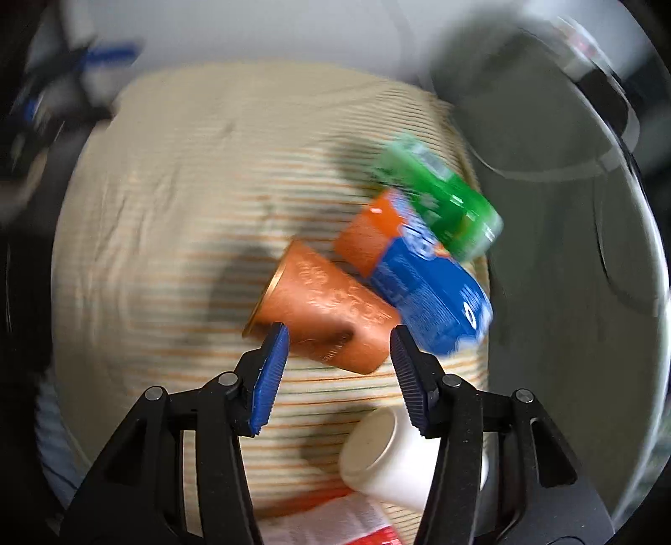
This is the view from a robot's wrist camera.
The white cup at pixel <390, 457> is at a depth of 11.7 centimetres.
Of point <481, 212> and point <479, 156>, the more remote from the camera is point <479, 156>.
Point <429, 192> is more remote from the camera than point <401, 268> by 2.7 centimetres.
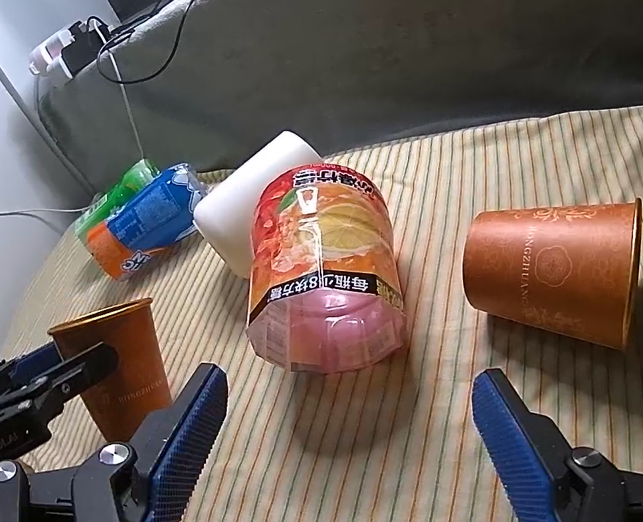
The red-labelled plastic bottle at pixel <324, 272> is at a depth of 18.0 centimetres.
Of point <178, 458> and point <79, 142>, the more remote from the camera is point <79, 142>.
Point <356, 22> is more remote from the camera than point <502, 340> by 13.9 centimetres.
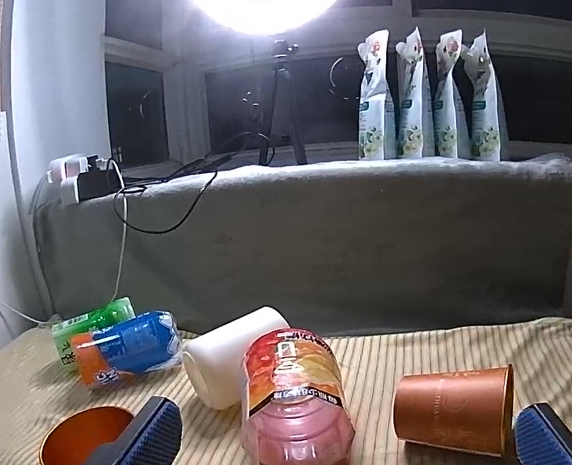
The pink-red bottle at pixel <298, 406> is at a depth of 24.6 centimetres.
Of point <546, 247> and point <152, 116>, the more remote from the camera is point <152, 116>.
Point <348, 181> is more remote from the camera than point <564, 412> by 23.5 centimetres.
